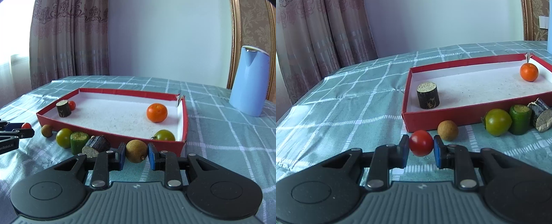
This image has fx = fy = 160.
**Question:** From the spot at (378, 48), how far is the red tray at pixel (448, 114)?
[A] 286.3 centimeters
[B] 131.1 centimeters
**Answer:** B

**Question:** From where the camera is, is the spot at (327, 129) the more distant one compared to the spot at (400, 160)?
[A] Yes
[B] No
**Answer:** A

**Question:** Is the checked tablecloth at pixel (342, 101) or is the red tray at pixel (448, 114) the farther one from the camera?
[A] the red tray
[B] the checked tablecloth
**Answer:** B

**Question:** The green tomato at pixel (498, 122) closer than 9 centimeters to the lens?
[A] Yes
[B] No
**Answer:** B

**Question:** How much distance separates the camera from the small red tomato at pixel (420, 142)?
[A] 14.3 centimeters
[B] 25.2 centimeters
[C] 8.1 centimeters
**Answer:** A

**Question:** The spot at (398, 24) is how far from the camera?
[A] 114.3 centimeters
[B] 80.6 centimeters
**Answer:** A

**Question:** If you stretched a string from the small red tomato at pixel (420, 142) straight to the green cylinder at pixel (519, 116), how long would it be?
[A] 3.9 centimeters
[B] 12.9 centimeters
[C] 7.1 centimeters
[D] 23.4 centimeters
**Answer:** B

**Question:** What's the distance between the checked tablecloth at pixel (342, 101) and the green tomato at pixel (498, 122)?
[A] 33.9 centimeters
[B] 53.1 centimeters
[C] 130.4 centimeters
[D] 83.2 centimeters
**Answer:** A

